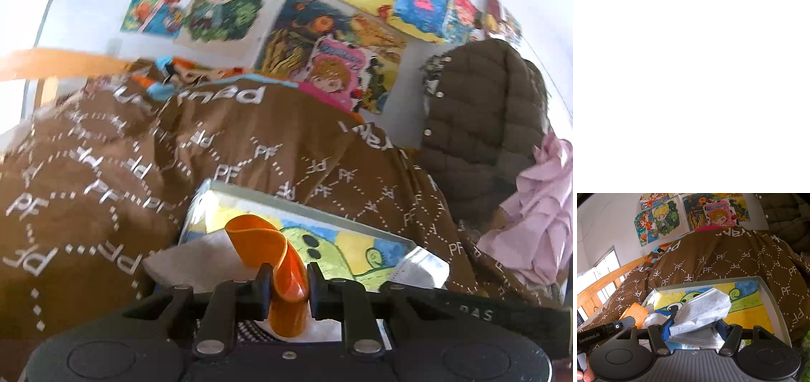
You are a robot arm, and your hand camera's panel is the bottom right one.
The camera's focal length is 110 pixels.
Operator: Compare the spot at (x=668, y=225) with the grey-white face mask at (x=703, y=307): which one is closer to the camera?
(A) the grey-white face mask at (x=703, y=307) (B) the spot at (x=668, y=225)
Robot: A
Operator: Going by depth from the camera, is the spot at (x=756, y=214) the nearer one relative to the wooden bed rail at (x=606, y=278)?
(A) No (B) Yes
Robot: A
Operator: What's the distance to the spot at (x=770, y=299) from the camera position?
(A) 41.6 centimeters (B) 21.0 centimeters (C) 29.5 centimeters (D) 58.6 centimeters
Robot: B
Operator: What's the straight distance from the wooden bed rail at (x=606, y=278) over to the grey-white face mask at (x=703, y=307)?
(A) 21.5 centimeters (B) 62.7 centimeters (C) 36.7 centimeters
Robot: B
Operator: Estimate the real-world distance between the spot at (x=756, y=214) and the spot at (x=659, y=259).
(A) 135.2 centimeters (B) 57.6 centimeters (C) 88.2 centimeters
Robot: C
Operator: what depth is the spot at (x=663, y=242) at
(A) 43.4 centimeters (B) 20.0 centimeters (C) 94.3 centimeters
Robot: C
Operator: Checking: how far is the spot at (x=666, y=222) from my camera right now?
(A) 55.5 centimeters (B) 83.1 centimeters
Robot: B
